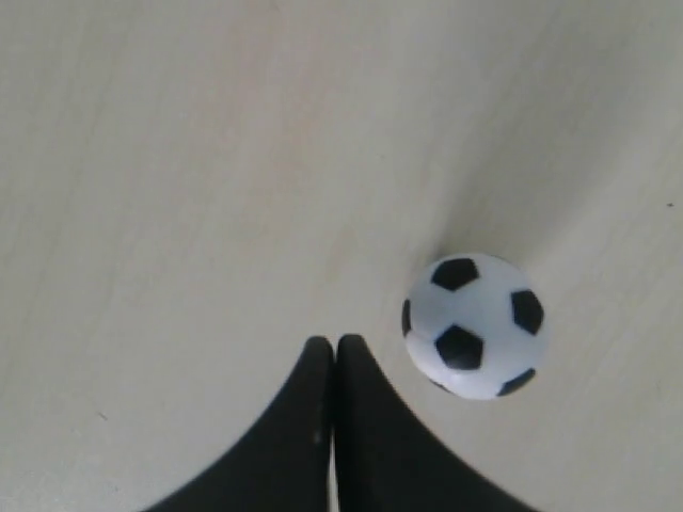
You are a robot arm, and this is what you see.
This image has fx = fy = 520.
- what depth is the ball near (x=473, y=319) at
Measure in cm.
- The ball near (x=473, y=319) sits about 11.3 cm away.
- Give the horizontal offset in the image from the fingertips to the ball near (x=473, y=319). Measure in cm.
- Approximately 2.9 cm right.
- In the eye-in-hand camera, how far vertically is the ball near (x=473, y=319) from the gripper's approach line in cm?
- Move 1.5 cm up.
